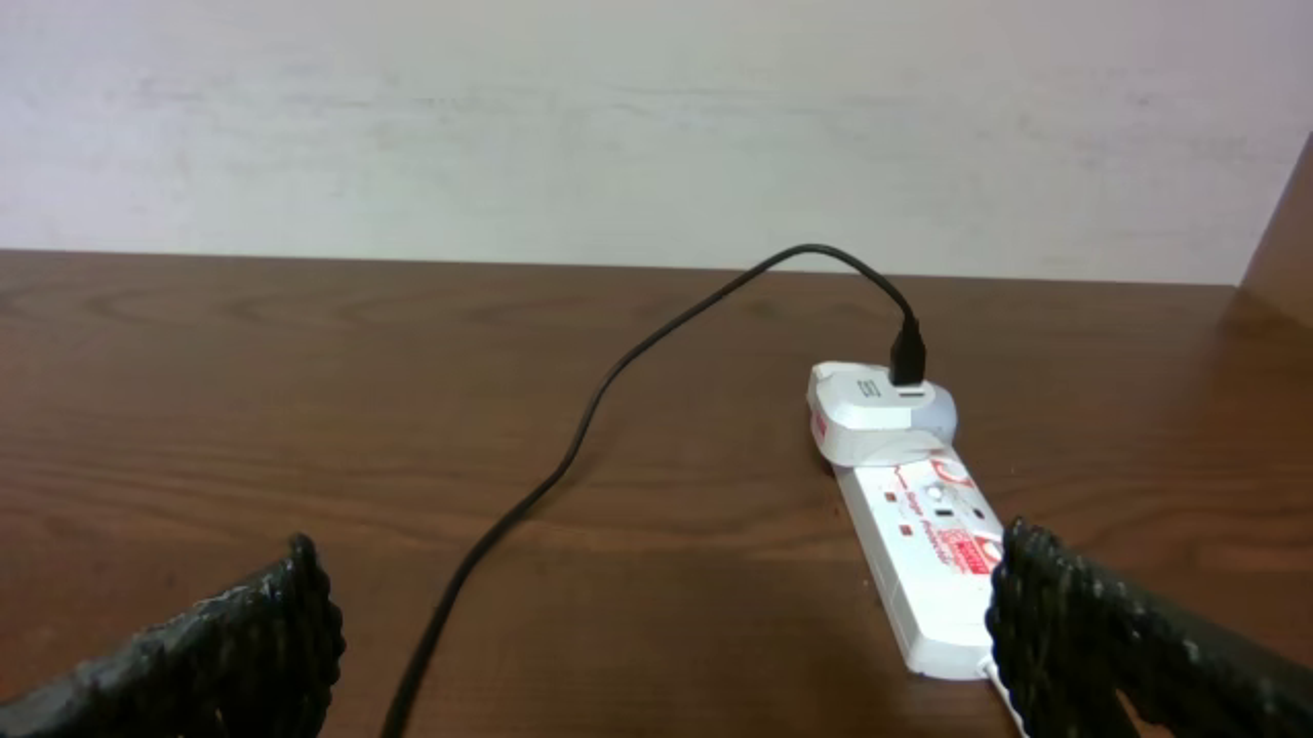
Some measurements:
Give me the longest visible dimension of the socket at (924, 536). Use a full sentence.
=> At full length, the socket at (924, 536) measures close to 16.0 centimeters.
